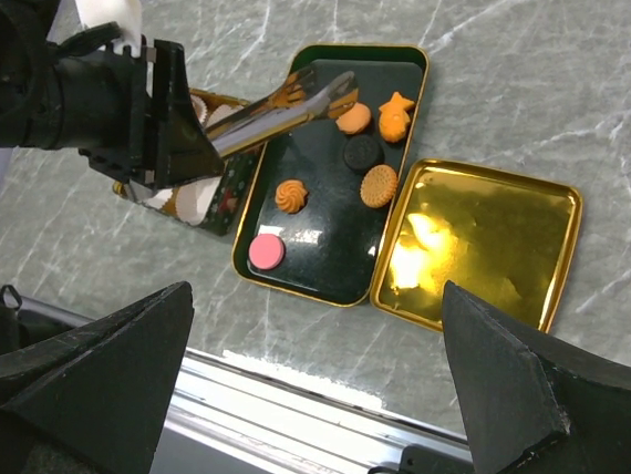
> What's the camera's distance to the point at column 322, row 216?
521 mm
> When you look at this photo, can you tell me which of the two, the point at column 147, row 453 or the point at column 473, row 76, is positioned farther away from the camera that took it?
The point at column 473, row 76
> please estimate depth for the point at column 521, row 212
435 mm
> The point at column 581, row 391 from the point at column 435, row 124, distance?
469 mm
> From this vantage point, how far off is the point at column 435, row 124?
496 mm
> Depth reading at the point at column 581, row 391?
64 mm
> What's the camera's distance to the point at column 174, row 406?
543 mm
